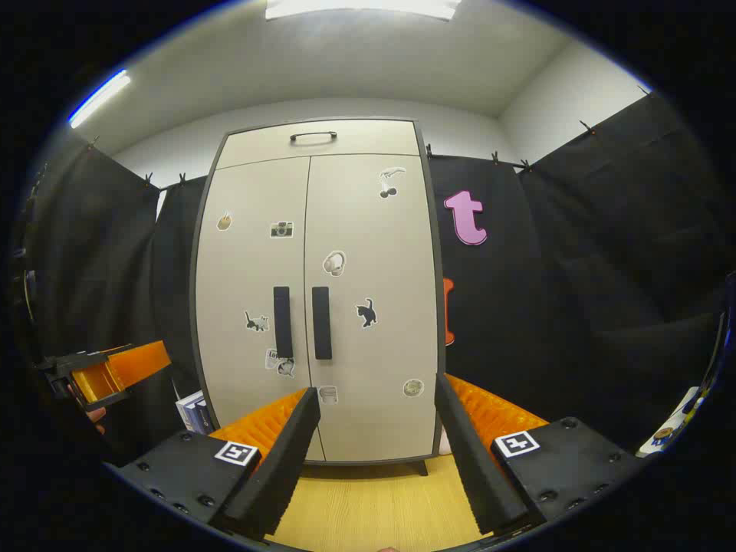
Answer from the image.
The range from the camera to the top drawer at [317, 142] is 51.8 centimeters.
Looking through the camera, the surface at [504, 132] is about 154.4 centimeters away.
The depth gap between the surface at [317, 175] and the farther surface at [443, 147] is 94.7 centimeters.
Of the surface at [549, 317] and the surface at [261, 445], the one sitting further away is the surface at [549, 317].
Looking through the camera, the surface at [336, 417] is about 44.2 centimeters away.
